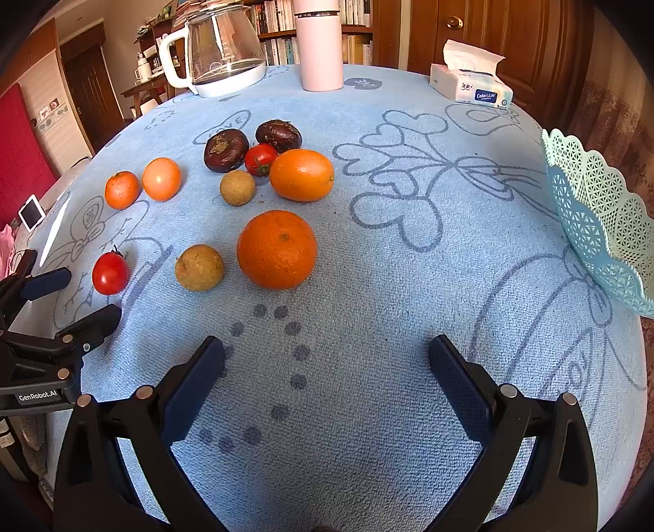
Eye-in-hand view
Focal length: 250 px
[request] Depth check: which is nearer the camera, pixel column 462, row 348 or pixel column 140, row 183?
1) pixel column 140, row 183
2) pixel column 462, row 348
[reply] 2) pixel column 462, row 348
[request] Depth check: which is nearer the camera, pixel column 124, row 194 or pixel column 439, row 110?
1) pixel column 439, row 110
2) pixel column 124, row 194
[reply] 2) pixel column 124, row 194
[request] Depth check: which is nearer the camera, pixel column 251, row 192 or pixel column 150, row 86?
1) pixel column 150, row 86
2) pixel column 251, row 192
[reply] 2) pixel column 251, row 192
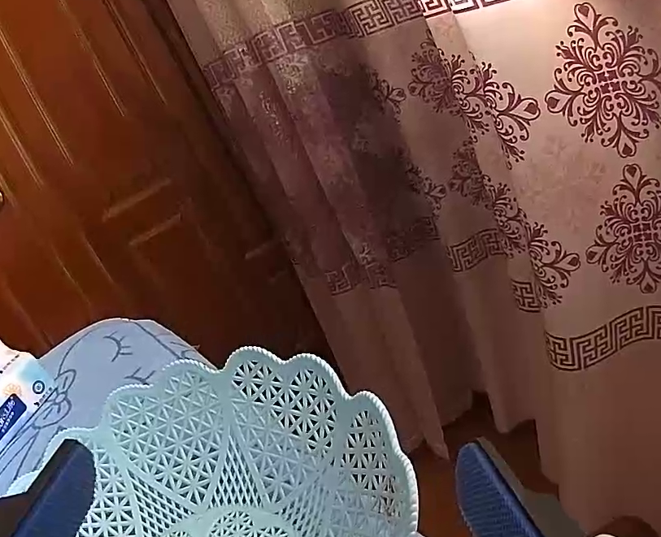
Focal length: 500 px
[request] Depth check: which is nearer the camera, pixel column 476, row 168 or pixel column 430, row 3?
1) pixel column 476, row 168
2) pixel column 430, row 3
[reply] 2) pixel column 430, row 3
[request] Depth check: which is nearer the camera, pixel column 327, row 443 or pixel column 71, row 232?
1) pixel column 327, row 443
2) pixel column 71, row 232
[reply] 1) pixel column 327, row 443
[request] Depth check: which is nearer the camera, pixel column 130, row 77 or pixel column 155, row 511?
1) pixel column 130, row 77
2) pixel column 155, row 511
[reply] 2) pixel column 155, row 511
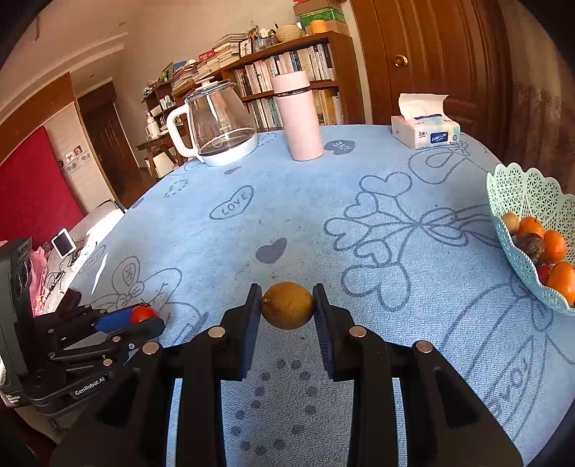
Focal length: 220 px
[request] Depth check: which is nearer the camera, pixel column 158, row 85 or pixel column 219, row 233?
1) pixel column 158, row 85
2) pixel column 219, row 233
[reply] 2) pixel column 219, row 233
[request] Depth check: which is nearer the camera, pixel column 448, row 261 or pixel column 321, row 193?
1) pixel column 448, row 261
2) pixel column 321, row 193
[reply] 1) pixel column 448, row 261
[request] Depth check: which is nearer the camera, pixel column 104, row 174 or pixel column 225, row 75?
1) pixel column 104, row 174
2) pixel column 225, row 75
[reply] 2) pixel column 225, row 75
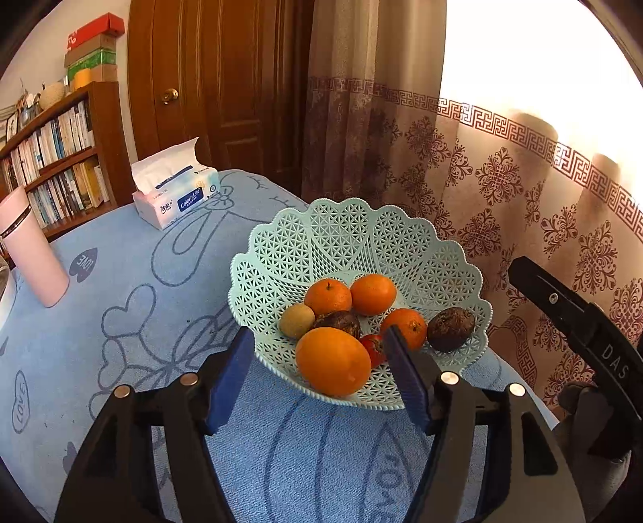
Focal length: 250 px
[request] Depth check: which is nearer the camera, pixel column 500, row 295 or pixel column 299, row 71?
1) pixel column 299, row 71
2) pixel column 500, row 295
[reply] 2) pixel column 500, row 295
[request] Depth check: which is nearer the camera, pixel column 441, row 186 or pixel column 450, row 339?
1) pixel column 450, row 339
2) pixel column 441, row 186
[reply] 1) pixel column 450, row 339
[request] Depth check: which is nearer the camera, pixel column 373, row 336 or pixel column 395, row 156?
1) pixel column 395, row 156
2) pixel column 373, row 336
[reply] 2) pixel column 373, row 336
